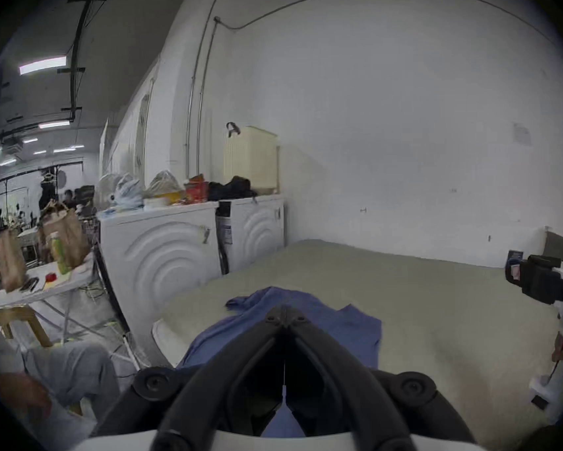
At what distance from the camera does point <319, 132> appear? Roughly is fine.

Roughly 130 centimetres.

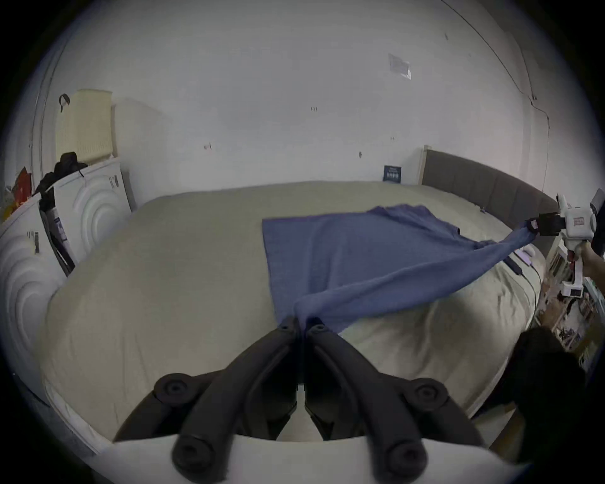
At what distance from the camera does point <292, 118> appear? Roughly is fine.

Roughly 88 centimetres.

